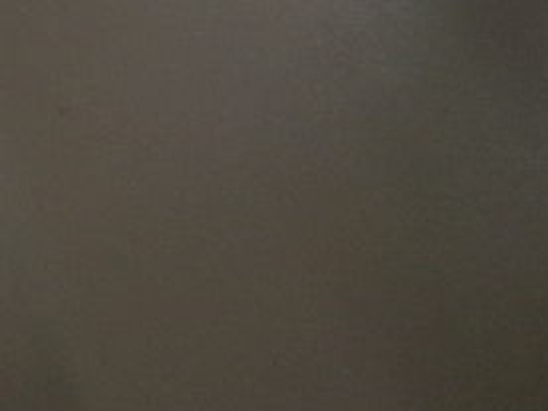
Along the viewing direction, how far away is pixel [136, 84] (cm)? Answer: 35.2 cm
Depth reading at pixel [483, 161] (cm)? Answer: 33.5 cm
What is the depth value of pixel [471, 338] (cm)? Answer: 31.1 cm
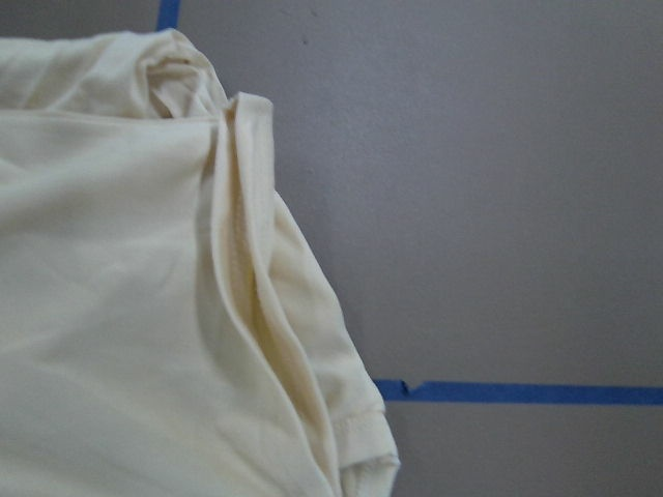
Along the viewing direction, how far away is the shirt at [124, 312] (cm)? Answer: 19.6 cm
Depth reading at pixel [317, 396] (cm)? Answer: 20.7 cm
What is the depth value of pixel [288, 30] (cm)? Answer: 27.1 cm
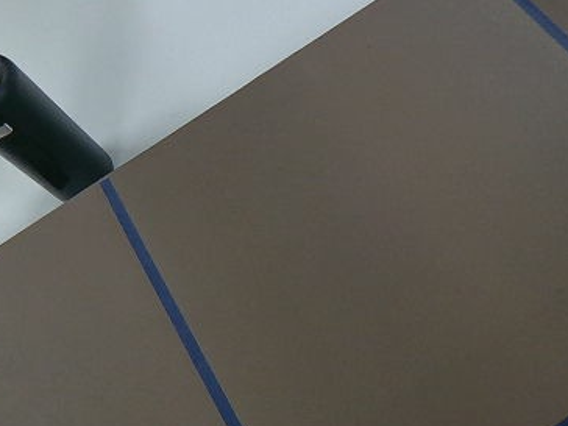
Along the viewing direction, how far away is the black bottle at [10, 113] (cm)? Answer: 67.5 cm
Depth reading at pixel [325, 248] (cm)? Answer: 59.0 cm
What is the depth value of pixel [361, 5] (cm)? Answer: 81.1 cm
